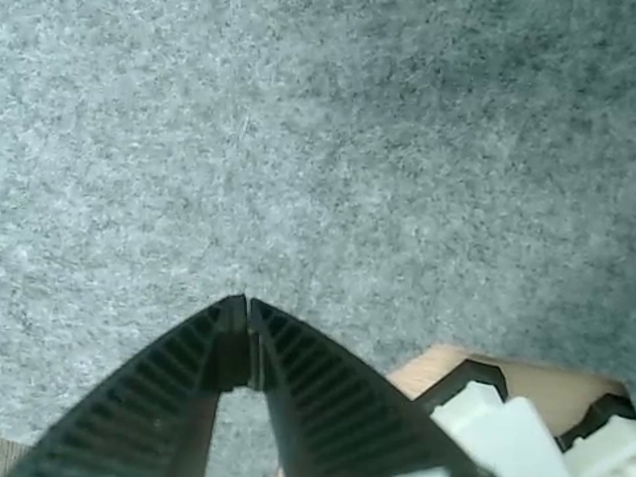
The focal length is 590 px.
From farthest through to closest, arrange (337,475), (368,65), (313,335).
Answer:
(368,65)
(313,335)
(337,475)

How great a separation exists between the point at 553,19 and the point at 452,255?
8.0cm

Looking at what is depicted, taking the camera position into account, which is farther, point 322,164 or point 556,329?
point 556,329

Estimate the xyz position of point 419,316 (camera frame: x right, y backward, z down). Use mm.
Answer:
(36, -214, 27)

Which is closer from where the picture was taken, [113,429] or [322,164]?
[113,429]

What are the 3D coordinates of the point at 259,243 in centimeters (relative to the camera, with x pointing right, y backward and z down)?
(-2.0, -20.7, 0.2)

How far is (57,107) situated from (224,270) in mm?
78

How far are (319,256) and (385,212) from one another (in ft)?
0.091

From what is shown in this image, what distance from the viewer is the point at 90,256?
20.9cm

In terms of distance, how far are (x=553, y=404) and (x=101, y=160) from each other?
0.623 ft

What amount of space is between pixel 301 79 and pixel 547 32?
75mm

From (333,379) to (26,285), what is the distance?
0.155 metres

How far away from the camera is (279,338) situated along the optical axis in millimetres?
118

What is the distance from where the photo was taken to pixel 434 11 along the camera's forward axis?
179 mm

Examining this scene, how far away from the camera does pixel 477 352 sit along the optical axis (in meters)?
0.220

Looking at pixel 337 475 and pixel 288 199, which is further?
pixel 288 199

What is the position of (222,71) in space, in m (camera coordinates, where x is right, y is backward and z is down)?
(-0.030, -0.185, -0.053)

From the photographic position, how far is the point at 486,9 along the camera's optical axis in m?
0.179

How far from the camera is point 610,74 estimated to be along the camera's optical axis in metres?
0.187

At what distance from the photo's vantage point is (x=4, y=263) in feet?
0.689

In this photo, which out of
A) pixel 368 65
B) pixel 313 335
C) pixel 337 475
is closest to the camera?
pixel 337 475

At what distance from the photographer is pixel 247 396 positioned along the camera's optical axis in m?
0.229

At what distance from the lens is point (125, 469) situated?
82mm
